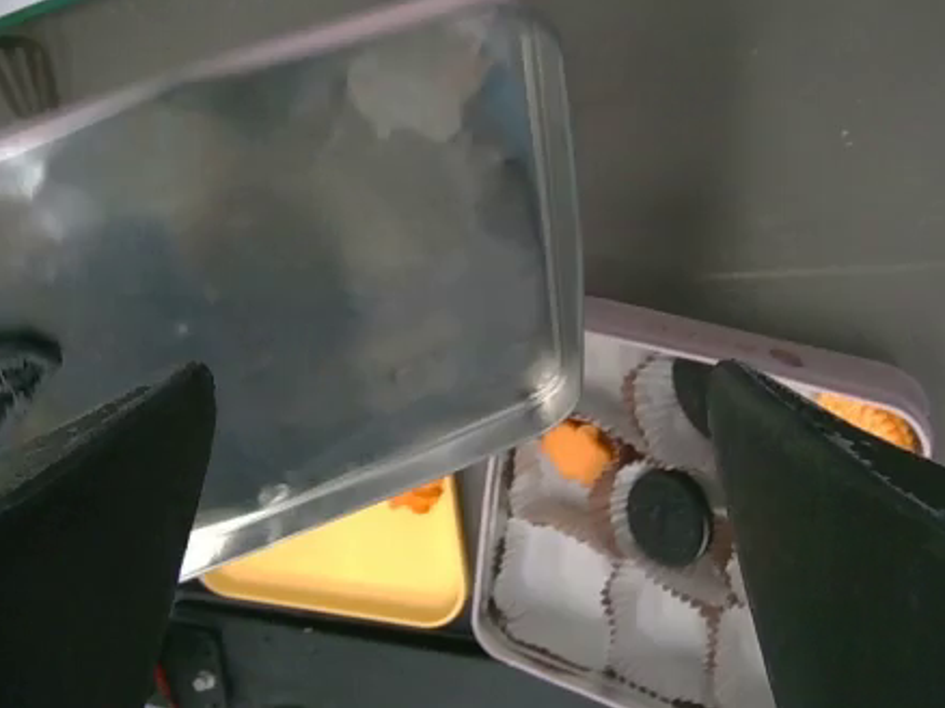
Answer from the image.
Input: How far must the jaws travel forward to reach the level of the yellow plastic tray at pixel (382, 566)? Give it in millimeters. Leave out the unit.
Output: 110
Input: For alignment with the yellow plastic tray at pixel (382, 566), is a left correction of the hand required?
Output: yep
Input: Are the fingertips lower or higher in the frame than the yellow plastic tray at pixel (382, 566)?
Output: higher
